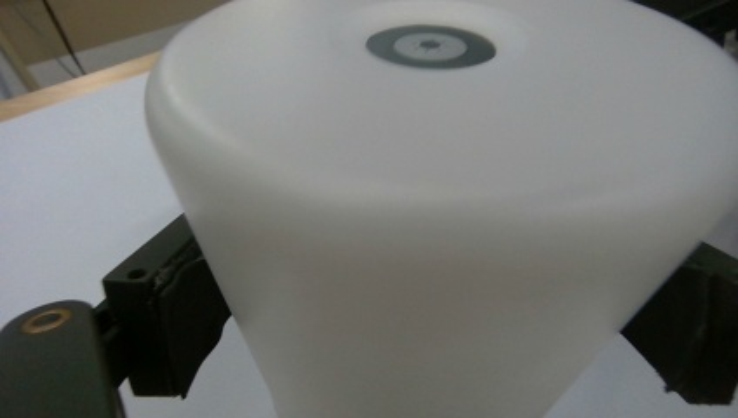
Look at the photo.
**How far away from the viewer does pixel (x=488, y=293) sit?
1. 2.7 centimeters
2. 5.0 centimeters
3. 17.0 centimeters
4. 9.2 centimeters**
2

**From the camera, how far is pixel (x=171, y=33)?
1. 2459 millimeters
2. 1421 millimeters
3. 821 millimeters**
2

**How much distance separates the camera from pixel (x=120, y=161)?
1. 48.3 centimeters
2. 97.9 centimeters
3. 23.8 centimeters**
3

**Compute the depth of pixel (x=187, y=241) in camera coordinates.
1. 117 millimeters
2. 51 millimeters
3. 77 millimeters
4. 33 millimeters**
3

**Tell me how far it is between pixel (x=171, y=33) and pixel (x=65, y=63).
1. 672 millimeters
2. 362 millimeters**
2

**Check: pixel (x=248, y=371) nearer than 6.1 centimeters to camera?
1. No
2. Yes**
1

